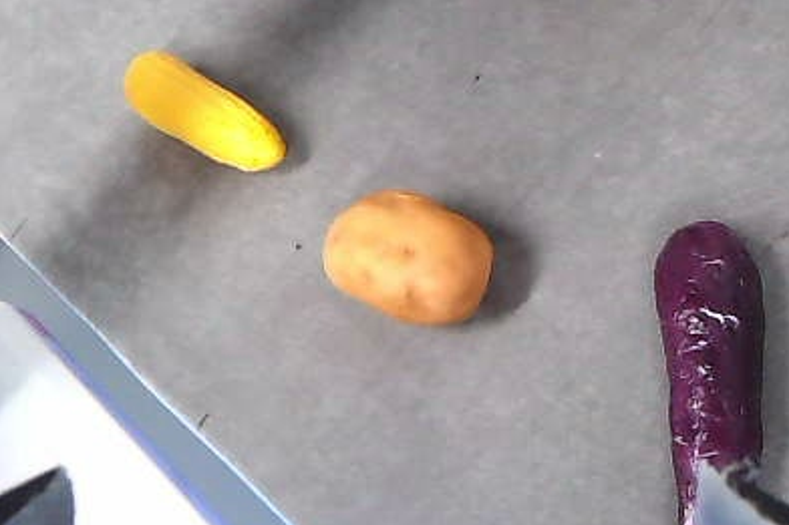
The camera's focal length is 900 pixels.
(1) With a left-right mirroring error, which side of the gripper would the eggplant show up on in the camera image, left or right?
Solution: left
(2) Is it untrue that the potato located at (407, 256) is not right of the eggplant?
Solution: no
